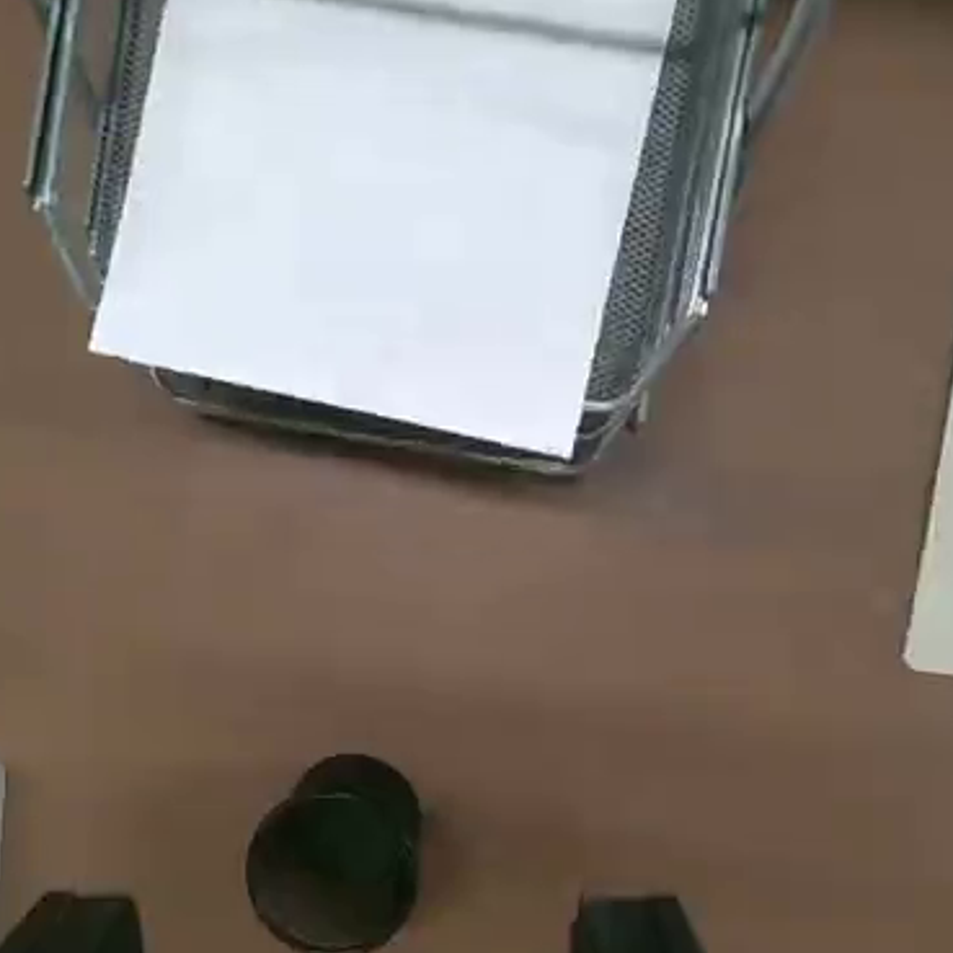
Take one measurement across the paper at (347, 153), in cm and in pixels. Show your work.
True span ≈ 20.7 cm
Edge pixels: (145, 108), (623, 215)
Apparent span = √((623 - 145)² + (215 - 108)²) = 490 px
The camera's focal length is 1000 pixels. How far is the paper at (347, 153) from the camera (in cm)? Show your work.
Distance = focal length · true span / apparent span = 1000 · 20.7 / 490 = 42.2 cm
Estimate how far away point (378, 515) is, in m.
0.594
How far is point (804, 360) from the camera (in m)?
0.574
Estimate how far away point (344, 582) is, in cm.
59.8
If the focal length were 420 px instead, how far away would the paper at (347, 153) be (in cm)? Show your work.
Distance = focal length · true span / apparent span = 420 · 20.7 / 490 = 17.7 cm
